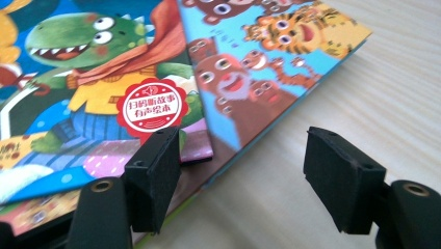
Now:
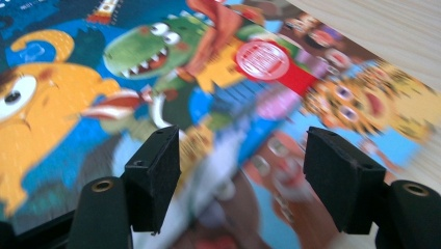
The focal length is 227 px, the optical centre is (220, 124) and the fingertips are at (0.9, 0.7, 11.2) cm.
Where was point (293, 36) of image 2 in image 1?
out of view
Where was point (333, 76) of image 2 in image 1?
[275, 12]
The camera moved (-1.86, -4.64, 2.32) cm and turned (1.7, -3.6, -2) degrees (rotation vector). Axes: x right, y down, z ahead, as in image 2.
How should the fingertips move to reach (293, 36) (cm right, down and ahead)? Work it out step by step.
In image 1: out of view, so can't triangulate
Estimated depth ≈ 16.5 cm
Right of the camera = (x − centre x) × depth ÷ focal length = (293 − 220) × 16.5 ÷ 227 = 5.3 cm
Down from the camera = (y − centre y) × depth ÷ focal length = (36 − 124) × 16.5 ÷ 227 = -6.4 cm
From the fingertips = (right, down, depth) − fingertips = (5.3, -6.4, 16.5) − (0.9, 0.7, 11.2) = (4.4, -7.1, 5.3) cm
Is that point where the fingertips would close? no
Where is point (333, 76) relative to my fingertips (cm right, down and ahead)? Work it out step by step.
In image 1: (275, 12)
Lens distortion: small
With the camera's turn undone = (275, 12) rotated by (-1.7, 3.6, 2) degrees = (293, 21)
Disparity in y = 21 − 76 = -55 px
Pixels from centre = 21 − 124 = -103 px
Depth = (focal length × move down − pixels from centre × move ahead) ÷ disparity = (227 × (-4.64) − (-103) × 2.32) ÷ (-55) = (-1053.28 − (-238.96)) ÷ (-55) = -814.32 ÷ (-55) = 14.8 cm
Right of the camera = (x − centre x) × depth ÷ focal length = (333 − 220) × 14.8 ÷ 227 = 7.4 cm
Down from the camera = (y − centre y) × depth ÷ focal length = (76 − 124) × 14.8 ÷ 227 = -3.1 cm
From the fingertips = (right, down, depth) − fingertips = (7.4, -3.1, 14.8) − (0.9, 0.7, 11.2) = (6.5, -3.8, 3.6) cm
Is that point where the fingertips would close? no
